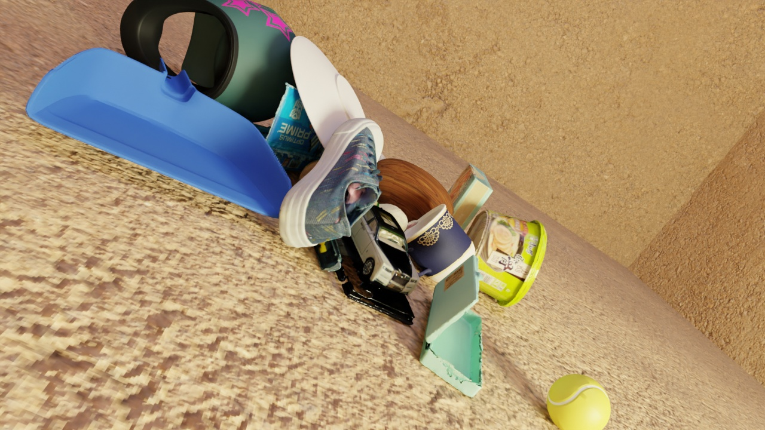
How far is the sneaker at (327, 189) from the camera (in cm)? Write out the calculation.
Edge pixels: (380, 128), (288, 246)
True size across the view ≈ 17.2 cm
Size in the image = √((380 - 288)² + (246 - 128)²) = 150 px
Focal length ≈ 550 px
Distance = focal length × true size / size in the image = 550 × 17.2 / 150 = 63.1 cm
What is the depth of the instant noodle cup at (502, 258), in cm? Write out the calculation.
Edge pixels: (506, 215), (506, 306)
True size across the view ≈ 14.4 cm
Size in the image = 306 - 215 = 91 px
Distance = focal length × true size / size in the image = 550 × 14.4 / 91 = 87.0 cm
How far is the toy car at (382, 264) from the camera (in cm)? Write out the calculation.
Edge pixels: (372, 207), (412, 324)
True size across the view ≈ 14.6 cm
Size in the image = √((412 - 372)² + (324 - 207)²) = 124 px
Distance = focal length × true size / size in the image = 550 × 14.6 / 124 = 64.8 cm
